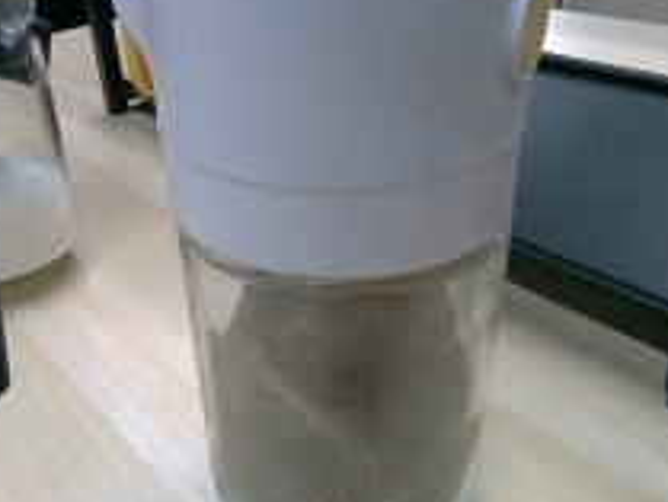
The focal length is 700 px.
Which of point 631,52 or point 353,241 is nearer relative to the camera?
point 353,241

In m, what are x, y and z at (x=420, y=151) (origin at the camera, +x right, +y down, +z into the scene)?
(0.012, -0.014, 0.101)

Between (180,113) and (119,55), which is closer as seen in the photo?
(180,113)

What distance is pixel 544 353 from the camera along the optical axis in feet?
0.762

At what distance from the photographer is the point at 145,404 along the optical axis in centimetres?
21.2

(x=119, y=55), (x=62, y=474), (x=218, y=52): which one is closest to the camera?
(x=218, y=52)

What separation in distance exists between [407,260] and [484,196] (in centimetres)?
1.6

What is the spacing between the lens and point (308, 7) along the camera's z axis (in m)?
0.088

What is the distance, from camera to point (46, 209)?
0.250m

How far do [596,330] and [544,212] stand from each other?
0.072m

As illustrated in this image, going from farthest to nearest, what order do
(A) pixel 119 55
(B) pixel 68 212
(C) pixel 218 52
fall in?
(A) pixel 119 55, (B) pixel 68 212, (C) pixel 218 52

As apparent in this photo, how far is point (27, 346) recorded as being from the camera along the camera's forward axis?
0.770ft

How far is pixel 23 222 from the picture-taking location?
9.58 inches

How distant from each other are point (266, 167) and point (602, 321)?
17.9 cm

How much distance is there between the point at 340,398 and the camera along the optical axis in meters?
0.128

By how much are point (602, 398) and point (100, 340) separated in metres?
0.162

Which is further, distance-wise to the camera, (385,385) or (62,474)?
(62,474)

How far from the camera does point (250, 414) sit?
0.446 ft

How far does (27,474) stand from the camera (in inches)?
7.42

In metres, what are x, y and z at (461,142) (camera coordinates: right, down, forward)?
(0.018, -0.016, 0.103)

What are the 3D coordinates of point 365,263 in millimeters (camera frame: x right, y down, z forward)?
(5, 2, 110)

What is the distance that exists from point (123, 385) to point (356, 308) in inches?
5.09

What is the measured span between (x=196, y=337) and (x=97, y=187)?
22.2 centimetres
